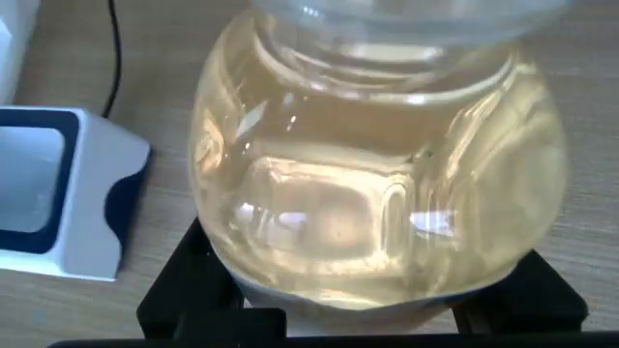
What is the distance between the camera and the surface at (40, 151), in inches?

8.0 in

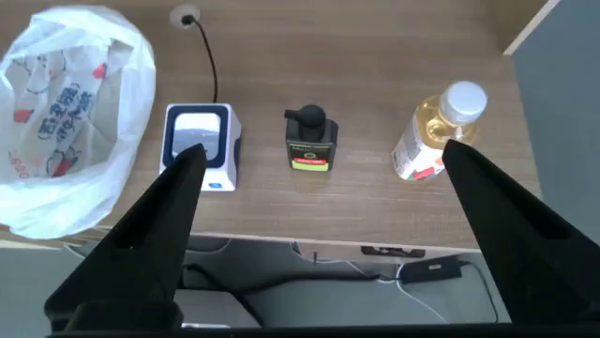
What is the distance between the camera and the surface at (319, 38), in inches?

22.1 in

